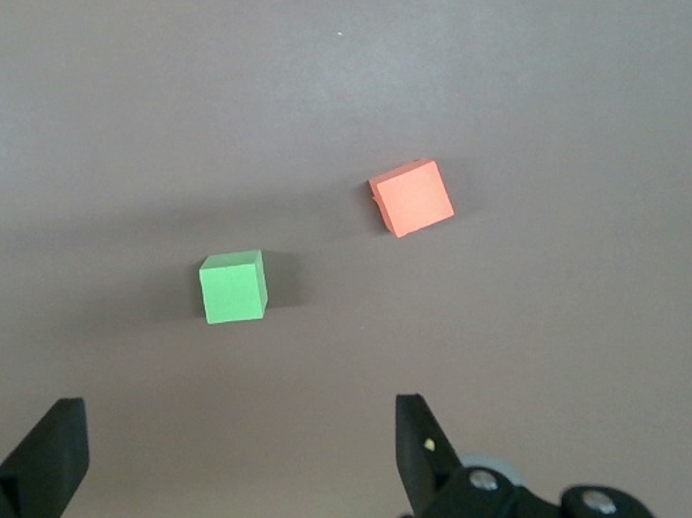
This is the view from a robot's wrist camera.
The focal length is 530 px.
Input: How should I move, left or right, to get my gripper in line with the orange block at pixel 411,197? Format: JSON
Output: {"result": "right"}
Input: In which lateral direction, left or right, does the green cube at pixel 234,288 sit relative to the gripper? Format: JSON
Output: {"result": "left"}
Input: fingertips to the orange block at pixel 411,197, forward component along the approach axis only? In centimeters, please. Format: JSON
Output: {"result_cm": 36}
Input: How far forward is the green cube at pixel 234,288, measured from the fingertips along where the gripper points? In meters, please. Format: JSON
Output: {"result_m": 0.37}
